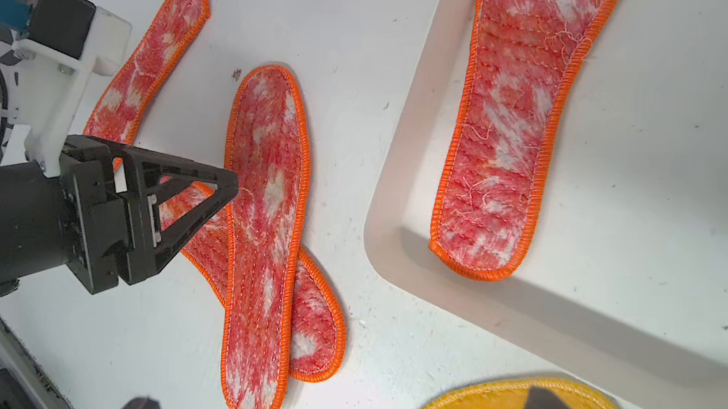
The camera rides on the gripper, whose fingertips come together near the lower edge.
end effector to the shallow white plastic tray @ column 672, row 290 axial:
9.6 cm
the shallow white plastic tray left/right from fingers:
17.1 cm right
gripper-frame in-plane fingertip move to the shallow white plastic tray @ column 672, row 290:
17.1 cm right, then 5.3 cm down
